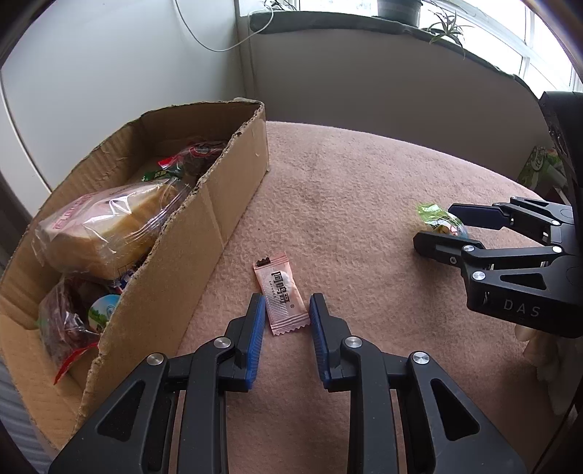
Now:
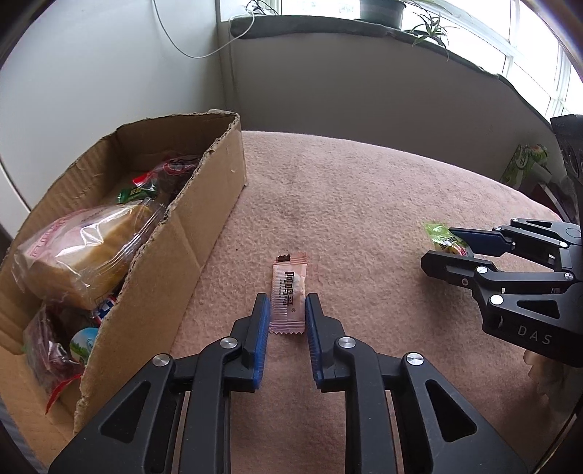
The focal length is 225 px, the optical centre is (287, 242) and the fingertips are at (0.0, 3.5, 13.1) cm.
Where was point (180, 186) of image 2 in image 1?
[206, 167]
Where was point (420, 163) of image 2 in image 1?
[435, 157]
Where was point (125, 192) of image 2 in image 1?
[149, 175]
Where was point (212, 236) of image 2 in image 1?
[236, 215]
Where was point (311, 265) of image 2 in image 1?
[330, 246]
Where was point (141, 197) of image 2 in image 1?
[168, 177]
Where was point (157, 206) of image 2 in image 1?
[182, 186]
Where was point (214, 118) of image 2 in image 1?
[239, 106]
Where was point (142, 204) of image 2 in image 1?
[168, 183]
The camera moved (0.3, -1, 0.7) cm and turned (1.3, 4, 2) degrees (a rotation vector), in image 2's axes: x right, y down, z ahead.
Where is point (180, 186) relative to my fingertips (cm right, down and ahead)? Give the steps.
Match in image 1: (206, 167)
Lens distortion: too large to triangulate
Depth by eye ≈ 15.0 cm
Right of the camera ≈ -8.0 cm
Down from the camera ≈ -4.2 cm
Offset = (right, down, depth) - fingertips = (-8.0, -4.2, 15.0) - (0.0, 3.5, 13.1) = (-8.0, -7.7, 1.9) cm
Between the fingers? no
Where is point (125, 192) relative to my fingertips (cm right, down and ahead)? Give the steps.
Match in image 1: (149, 175)
Lens distortion: too large to triangulate
Depth by eye ≈ 17.2 cm
Right of the camera ≈ -15.8 cm
Down from the camera ≈ -4.8 cm
Offset = (right, down, depth) - fingertips = (-15.8, -4.8, 17.2) - (0.0, 3.5, 13.1) = (-15.8, -8.3, 4.1) cm
Between the fingers? no
